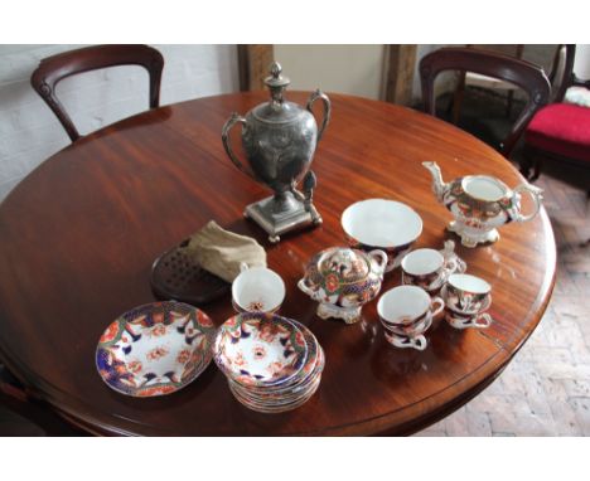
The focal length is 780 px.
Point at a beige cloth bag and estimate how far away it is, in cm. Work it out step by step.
Location: (225, 251)
Endpoints: (189, 243), (265, 261)
Apparent span = sqrt((265 - 189)^2 + (261 - 243)^2) = 78 px
Actual span ≈ 15.6 cm
Distance from the camera = focal length * actual span / apparent span = 780 * 15.6 / 78 = 156.0 cm
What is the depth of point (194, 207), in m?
1.79
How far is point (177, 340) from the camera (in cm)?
145.2
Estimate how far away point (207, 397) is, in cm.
135.7
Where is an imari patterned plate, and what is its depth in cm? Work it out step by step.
Location: (155, 349)
Endpoints: (98, 370), (214, 328)
Apparent span = sqrt((214 - 98)^2 + (370 - 328)^2) = 123 px
Actual span ≈ 22.6 cm
Distance from the camera = focal length * actual span / apparent span = 780 * 22.6 / 123 = 143.3 cm
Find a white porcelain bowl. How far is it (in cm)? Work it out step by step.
Location: (382, 227)
Endpoints: (342, 215), (417, 237)
Apparent span = sqrt((417 - 342)^2 + (237 - 215)^2) = 78 px
Actual span ≈ 16.5 cm
Distance from the camera = focal length * actual span / apparent span = 780 * 16.5 / 78 = 165.0 cm
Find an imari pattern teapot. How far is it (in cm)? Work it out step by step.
Location: (480, 204)
Endpoints: (435, 194), (536, 214)
Apparent span = sqrt((536 - 435)^2 + (214 - 194)^2) = 103 px
Actual span ≈ 21.1 cm
Distance from the camera = focal length * actual span / apparent span = 780 * 21.1 / 103 = 159.8 cm
